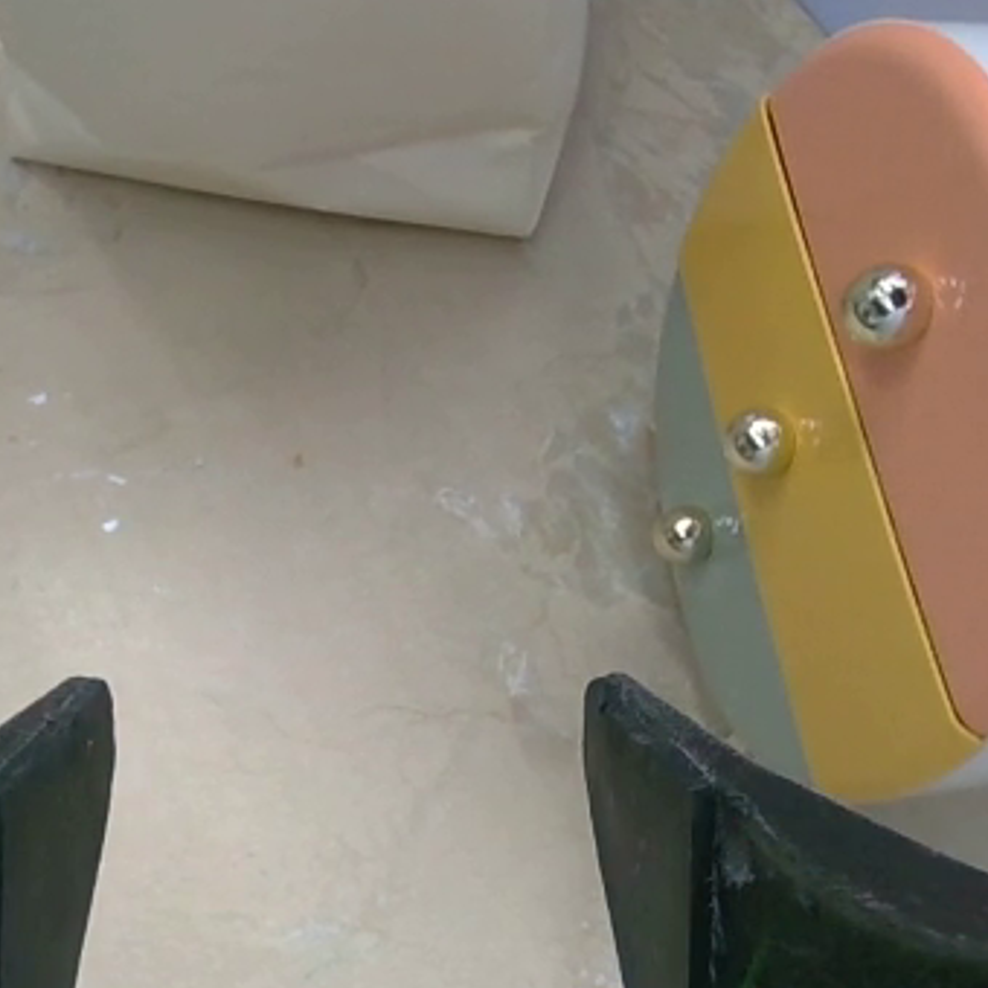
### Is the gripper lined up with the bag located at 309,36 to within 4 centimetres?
No.

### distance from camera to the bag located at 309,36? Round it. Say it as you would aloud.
Forty-five centimetres.

